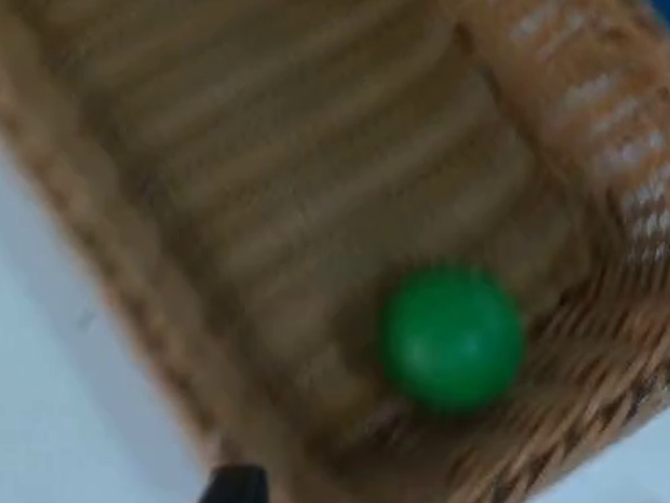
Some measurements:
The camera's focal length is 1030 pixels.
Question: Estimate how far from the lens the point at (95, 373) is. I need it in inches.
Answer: about 13 inches

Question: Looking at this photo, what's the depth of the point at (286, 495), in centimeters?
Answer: about 26 centimeters

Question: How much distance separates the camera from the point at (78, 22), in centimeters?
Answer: about 34 centimeters

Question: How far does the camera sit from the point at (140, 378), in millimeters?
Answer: about 327 millimeters

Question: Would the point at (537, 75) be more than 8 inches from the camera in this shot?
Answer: yes

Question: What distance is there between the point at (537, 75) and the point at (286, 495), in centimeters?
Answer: about 16 centimeters

